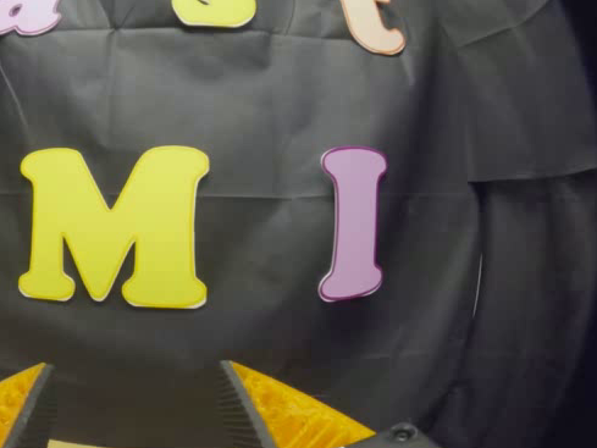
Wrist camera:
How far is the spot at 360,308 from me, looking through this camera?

~30.6 inches.

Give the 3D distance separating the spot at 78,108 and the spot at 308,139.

~17.3 inches.

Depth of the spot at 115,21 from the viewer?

~26.3 inches.

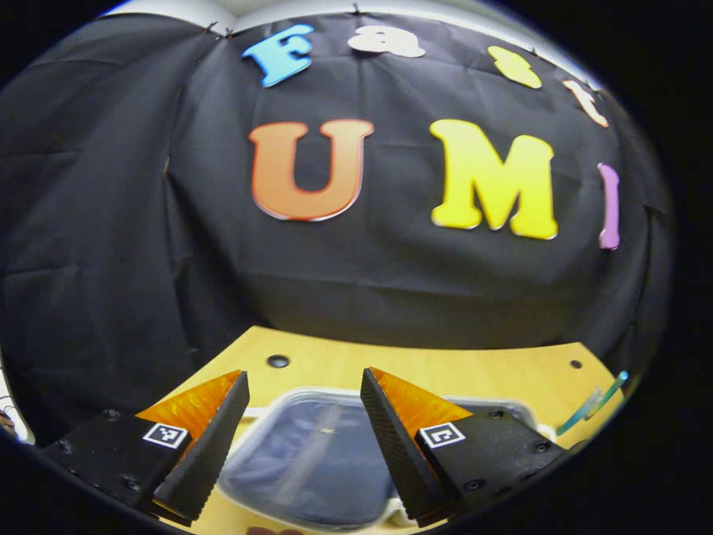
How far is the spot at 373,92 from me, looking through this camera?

~16.9 inches.

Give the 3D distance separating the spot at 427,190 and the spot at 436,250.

~5.7 inches.

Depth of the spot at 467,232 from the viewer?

~19.5 inches.

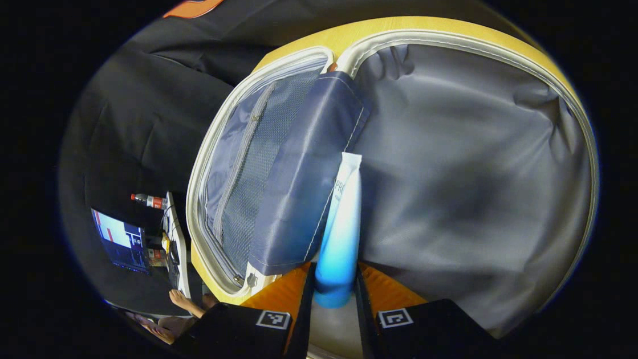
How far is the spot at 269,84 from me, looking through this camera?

~8.2 inches.

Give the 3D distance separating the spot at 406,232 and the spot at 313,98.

~4.7 inches.

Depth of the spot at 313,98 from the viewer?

~4.2 inches.

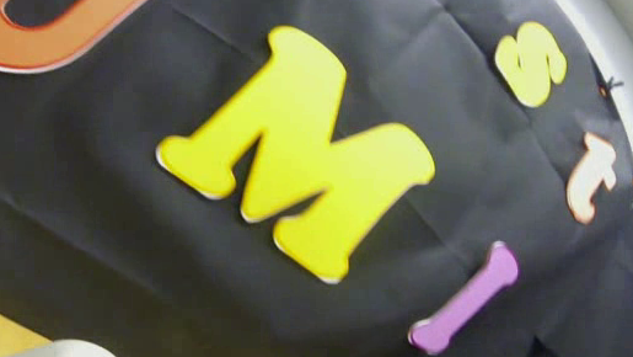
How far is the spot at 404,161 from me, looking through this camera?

~22.0 inches.

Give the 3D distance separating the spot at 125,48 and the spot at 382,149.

~14.0 inches.

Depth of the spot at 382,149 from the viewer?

~21.2 inches.

